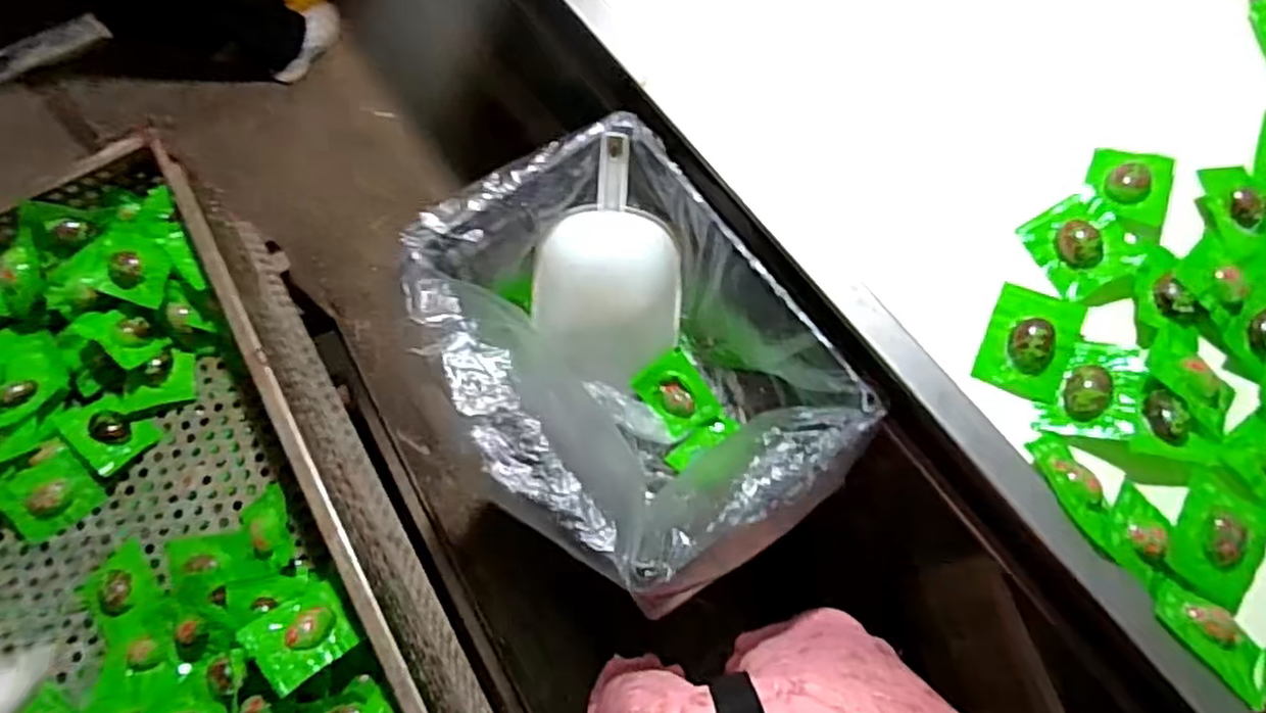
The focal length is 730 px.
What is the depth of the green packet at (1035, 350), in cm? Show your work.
Edges: (1049, 295), (1011, 394)
Actual size ~ 9.9 cm
Size in pixels = sqrt((1049 - 1011)**2 + (394 - 295)**2) = 106 px
Distance = focal length * actual size / size in pixels = 730 * 9.9 / 106 = 68.2 cm
